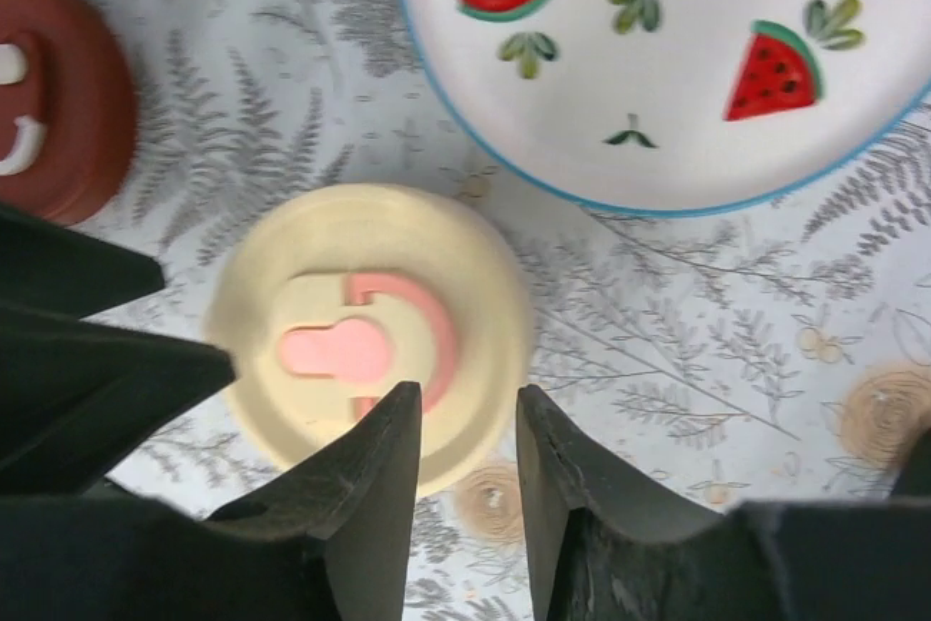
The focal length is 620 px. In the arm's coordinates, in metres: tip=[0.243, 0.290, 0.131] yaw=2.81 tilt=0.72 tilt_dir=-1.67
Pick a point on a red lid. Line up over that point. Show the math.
Red lid: pixel (16, 92)
Where the gripper would land: (506, 342)
Offset right in the image ≈ -0.227 m
Offset up in the image ≈ 0.097 m
Image right, in the arm's axes = (cos(yaw), sin(yaw)) = (cos(2.81), sin(2.81)) = (-0.946, 0.326)
Image up, in the arm's axes = (-sin(yaw), cos(yaw)) = (-0.326, -0.946)
Move = offset right × image right + offset up × image up = -0.227 × (-0.946, 0.326) + 0.097 × (-0.326, -0.946) = (0.183, -0.166) m
Target = tip + move = (0.243, 0.290) + (0.183, -0.166) = (0.426, 0.124) m
Distance to move = √(0.183² + (-0.166)²) = 0.247 m
Lined up before moving (within 0.02 m)? 0.247 ≥ 0.02, so no
